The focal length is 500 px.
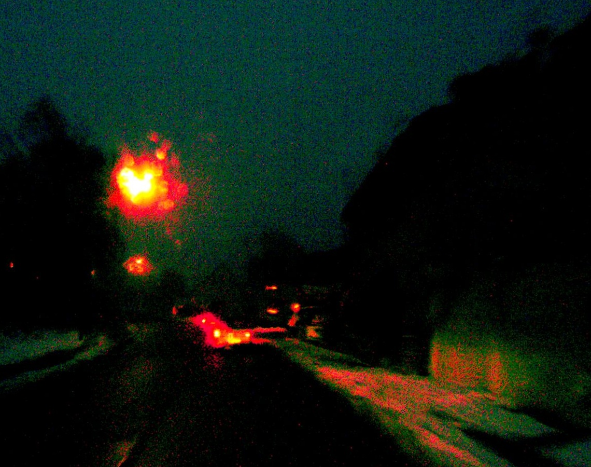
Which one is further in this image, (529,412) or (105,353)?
(105,353)

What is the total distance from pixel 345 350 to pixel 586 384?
36.9 feet

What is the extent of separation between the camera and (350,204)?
76.8 feet

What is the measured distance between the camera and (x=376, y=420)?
668 cm

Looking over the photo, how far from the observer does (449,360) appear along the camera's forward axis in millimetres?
10596

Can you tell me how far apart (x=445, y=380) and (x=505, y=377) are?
2089 millimetres

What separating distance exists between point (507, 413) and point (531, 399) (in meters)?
0.90

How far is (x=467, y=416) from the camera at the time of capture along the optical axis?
702 cm

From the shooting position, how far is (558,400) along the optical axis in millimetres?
6941

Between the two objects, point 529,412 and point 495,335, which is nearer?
point 529,412

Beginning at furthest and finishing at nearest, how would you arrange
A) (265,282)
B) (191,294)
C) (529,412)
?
1. (191,294)
2. (265,282)
3. (529,412)

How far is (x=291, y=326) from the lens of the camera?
95.8ft

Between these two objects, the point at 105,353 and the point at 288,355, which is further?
the point at 105,353

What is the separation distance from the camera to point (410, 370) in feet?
37.2

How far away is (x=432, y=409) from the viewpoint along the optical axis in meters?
7.53

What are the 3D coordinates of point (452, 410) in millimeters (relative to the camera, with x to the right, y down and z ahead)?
(2385, 2623, 7455)

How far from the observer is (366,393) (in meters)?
8.80

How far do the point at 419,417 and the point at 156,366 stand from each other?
30.5 ft

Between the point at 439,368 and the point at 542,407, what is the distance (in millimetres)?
3800

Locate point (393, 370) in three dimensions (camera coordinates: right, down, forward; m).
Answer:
(2.43, 3.31, 12.24)

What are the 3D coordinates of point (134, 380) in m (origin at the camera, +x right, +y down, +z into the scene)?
(-3.81, 3.39, 11.36)

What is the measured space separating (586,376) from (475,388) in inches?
103

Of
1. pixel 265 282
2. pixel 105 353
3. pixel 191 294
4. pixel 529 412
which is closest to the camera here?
pixel 529 412
